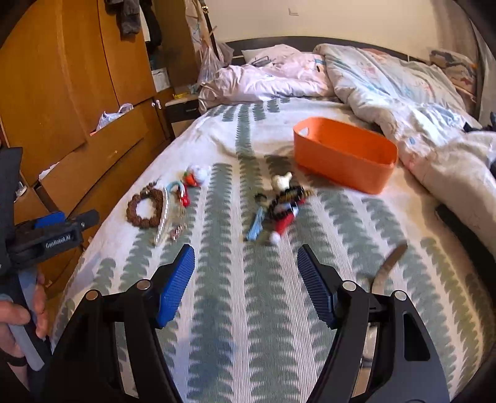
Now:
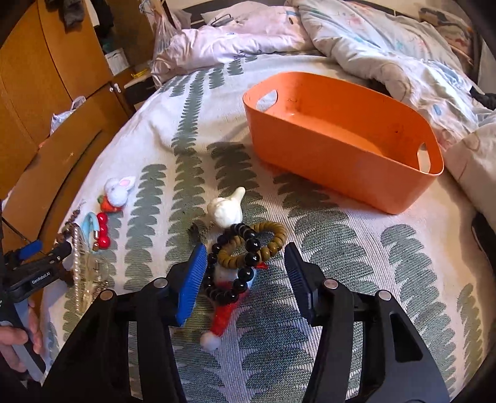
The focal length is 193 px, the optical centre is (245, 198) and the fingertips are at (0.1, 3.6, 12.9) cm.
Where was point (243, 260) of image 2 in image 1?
[293, 197]
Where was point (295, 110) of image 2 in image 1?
[318, 141]
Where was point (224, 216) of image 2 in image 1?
[282, 183]
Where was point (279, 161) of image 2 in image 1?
[310, 166]
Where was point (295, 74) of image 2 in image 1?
[320, 118]
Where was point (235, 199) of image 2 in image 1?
[287, 177]
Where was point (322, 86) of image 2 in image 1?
[335, 127]
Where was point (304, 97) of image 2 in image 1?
[324, 133]
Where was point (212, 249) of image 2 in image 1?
[272, 202]
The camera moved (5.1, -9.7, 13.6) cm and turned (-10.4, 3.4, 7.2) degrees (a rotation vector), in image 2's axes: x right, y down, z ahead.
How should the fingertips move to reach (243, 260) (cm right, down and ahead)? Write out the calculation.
Match in image 1: (293, 197)
Lens distortion: small
Corrected for the turn = (293, 197) rotated by (10.4, -3.4, -7.2) degrees = (279, 156)
Parallax in y = 156 - 260 = -104 px
Pixels from centre = 156 - 198 = -42 px
Depth = (focal length * move down - pixels from centre * move ahead) / parallax = (193 * (-9.7) - (-42) * 13.6) / (-104) = (-1872.1 - (-571.2)) / (-104) = -1300.9 / (-104) = 12.5 cm
Right of the camera = (x - centre x) * depth / focal length = (243 - 245) * 12.5 / 193 = -0.1 cm
Down from the camera = (y - centre y) * depth / focal length = (260 - 198) * 12.5 / 193 = 4.0 cm
From the fingertips = (right, down, depth) - fingertips = (-0.1, 4.0, 12.5) - (0.1, 3.6, 12.9) = (-0.2, 0.4, -0.4) cm
Is that point where the fingertips would close? yes
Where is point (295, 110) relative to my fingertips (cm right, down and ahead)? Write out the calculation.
Match in image 1: (318, 141)
Lens distortion: noticeable, but triangulation still works here
Corrected for the turn = (318, 141) rotated by (10.4, -3.4, -7.2) degrees = (300, 93)
Parallax in y = 93 - 110 = -17 px
Pixels from centre = 93 - 198 = -105 px
Depth = (focal length * move down - pixels from centre * move ahead) / parallax = (193 * (-9.7) - (-105) * 13.6) / (-17) = (-1872.1 - (-1428)) / (-17) = -444.1 / (-17) = 26.1 cm
Right of the camera ~ 7.6 cm
Down from the camera ~ -13.3 cm
From the fingertips = (right, down, depth) - fingertips = (7.6, -13.3, 26.1) - (0.1, 3.6, 12.9) = (7.5, -16.9, 13.2) cm
Is that point where the fingertips would close? no
